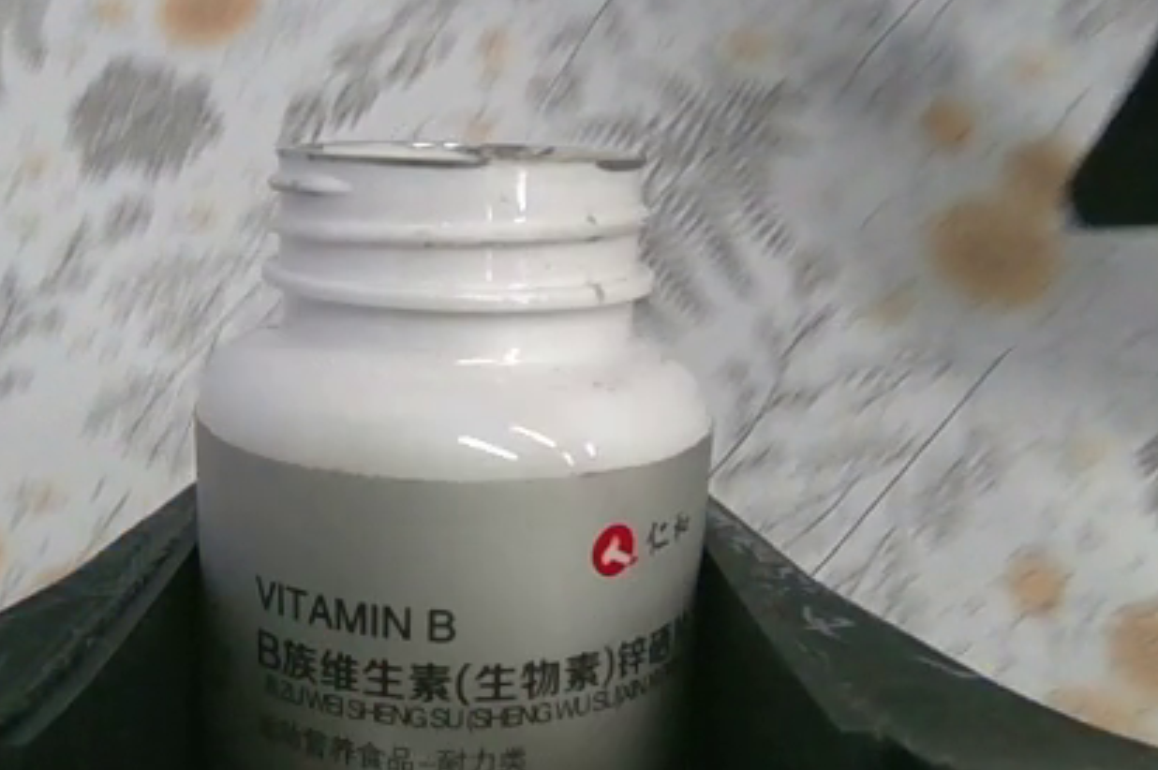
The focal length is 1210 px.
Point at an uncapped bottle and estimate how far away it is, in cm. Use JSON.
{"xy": [453, 518], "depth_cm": 9.7}
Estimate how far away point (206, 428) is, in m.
0.109
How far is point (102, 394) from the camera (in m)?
0.415
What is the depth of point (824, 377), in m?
0.403
